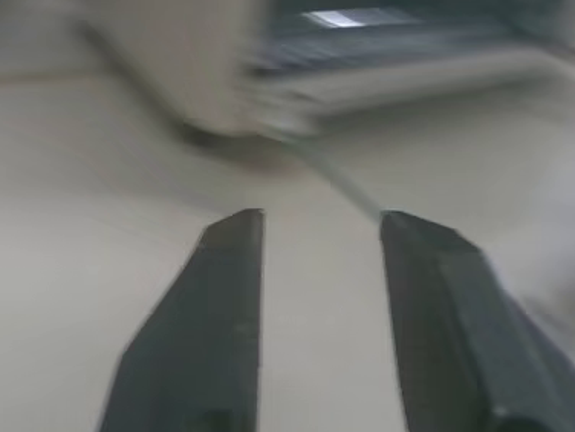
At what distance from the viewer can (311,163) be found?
0.26 meters

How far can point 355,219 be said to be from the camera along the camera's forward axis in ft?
0.77

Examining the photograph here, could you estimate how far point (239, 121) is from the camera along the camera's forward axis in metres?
0.24

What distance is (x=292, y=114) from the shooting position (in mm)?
235

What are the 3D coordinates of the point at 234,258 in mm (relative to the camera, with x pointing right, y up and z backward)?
(-7, -5, -80)

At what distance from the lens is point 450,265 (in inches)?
2.89

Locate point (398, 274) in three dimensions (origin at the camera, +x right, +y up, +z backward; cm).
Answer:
(1.6, -0.8, -8.7)

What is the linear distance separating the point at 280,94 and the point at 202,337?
6.98 inches

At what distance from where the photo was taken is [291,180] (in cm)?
24.8

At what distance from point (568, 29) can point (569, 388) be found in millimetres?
370

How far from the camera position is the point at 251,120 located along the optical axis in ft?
0.79

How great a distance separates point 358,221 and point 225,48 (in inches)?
3.27

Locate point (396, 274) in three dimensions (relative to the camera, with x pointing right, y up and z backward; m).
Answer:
(0.016, -0.008, -0.087)

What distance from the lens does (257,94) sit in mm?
235

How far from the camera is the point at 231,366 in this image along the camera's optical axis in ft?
0.21
